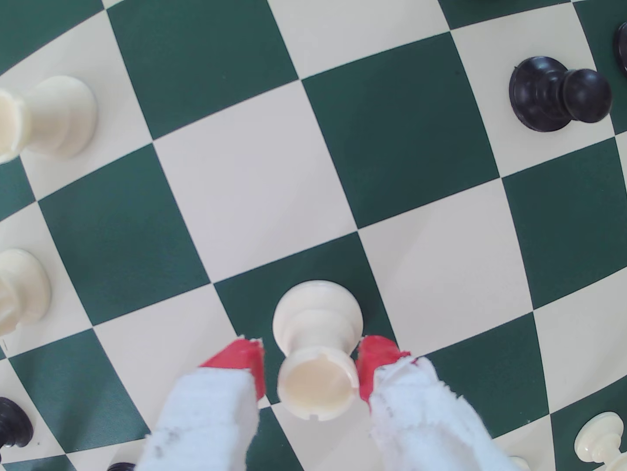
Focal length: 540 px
distance from the rook at (31, 118) to the surface at (55, 293) (centimetres): 5.7
range to the rook at (31, 118) (centimetres): 9.2
depth to the surface at (568, 233) (centimetres): 12.6
distance from camera to the surface at (522, 333) (centimetres): 13.3
camera-to-surface at (11, 172) distance (centimetres): 12.2
